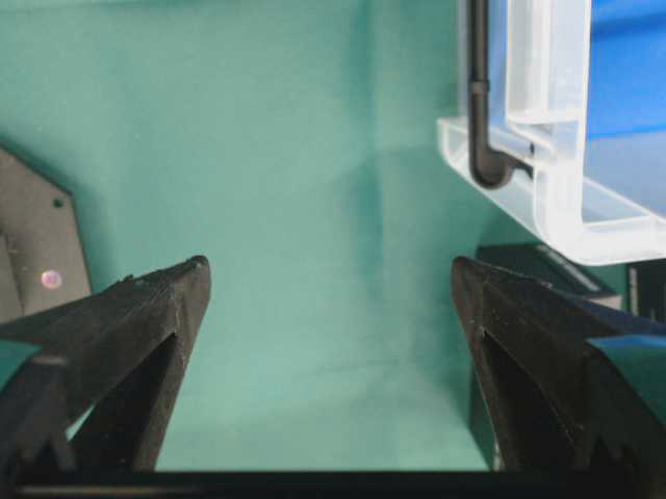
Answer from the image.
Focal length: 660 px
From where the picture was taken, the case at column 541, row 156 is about 25.3 cm away.
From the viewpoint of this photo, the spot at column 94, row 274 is 39.7 cm away.
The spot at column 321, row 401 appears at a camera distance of 44.9 cm.
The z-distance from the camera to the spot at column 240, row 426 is 44.7 cm.
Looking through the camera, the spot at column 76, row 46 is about 35.6 cm away.
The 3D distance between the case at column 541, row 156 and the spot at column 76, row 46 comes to 25.0 cm.
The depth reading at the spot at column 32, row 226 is 37.8 cm.
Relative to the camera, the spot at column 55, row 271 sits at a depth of 38.4 cm.
